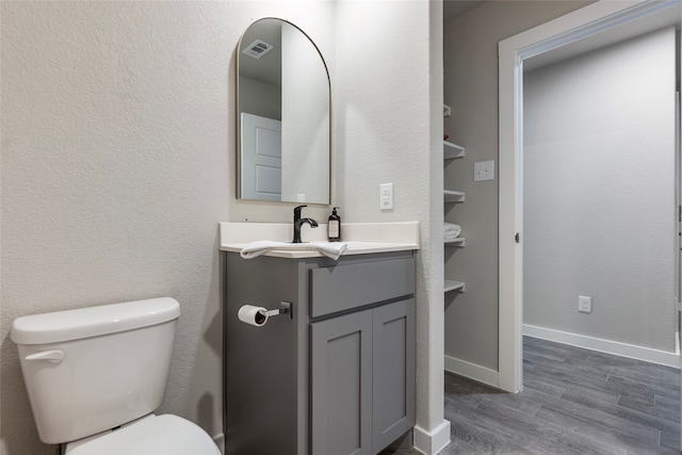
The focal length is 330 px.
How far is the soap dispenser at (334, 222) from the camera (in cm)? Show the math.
Edge pixels: (334, 207), (334, 241)
Physical size ≈ 17.7 cm
Apparent size = 241 - 207 = 34 px
Distance = focal length * physical size / apparent size = 330 * 17.7 / 34 = 171.8 cm
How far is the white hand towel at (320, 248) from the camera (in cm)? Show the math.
Edge pixels: (240, 249), (345, 250)
Physical size ≈ 34.3 cm
Apparent size = sqrt((345 - 240)^2 + (250 - 249)^2) = 105 px
Distance = focal length * physical size / apparent size = 330 * 34.3 / 105 = 107.8 cm
